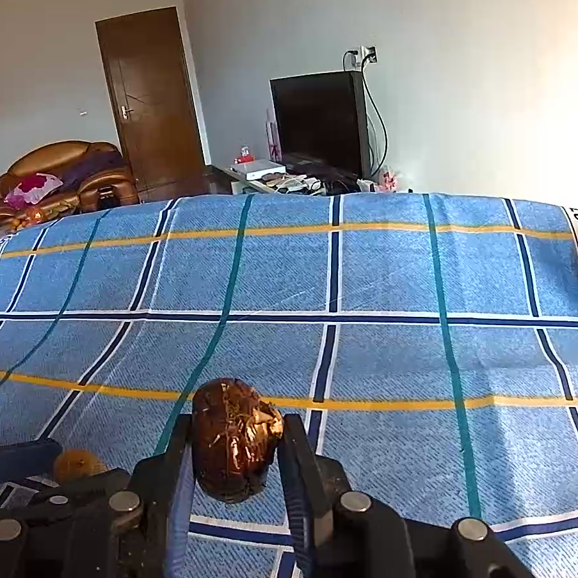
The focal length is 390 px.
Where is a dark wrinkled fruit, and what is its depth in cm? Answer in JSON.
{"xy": [235, 431], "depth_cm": 10.3}
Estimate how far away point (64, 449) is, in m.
0.204
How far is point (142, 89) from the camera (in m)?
3.682
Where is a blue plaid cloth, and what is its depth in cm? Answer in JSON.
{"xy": [445, 353], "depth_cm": 22.0}
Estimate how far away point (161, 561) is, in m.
0.066
